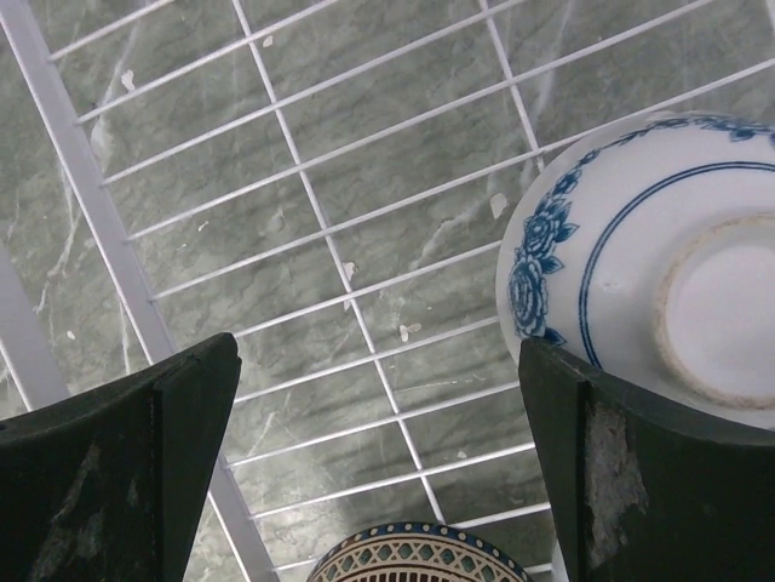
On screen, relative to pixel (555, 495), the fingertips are higher.
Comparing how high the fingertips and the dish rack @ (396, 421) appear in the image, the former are higher.
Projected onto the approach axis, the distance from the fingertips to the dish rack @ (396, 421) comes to 2 cm.
